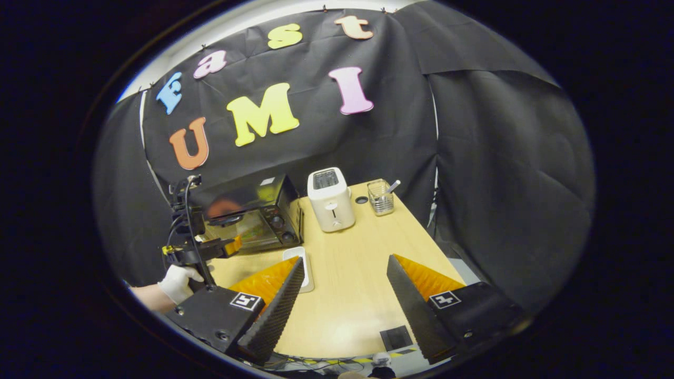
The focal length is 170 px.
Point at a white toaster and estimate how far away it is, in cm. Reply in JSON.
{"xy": [328, 191], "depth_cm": 51.8}
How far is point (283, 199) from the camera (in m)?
0.516
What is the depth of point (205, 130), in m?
0.672
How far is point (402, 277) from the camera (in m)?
0.100
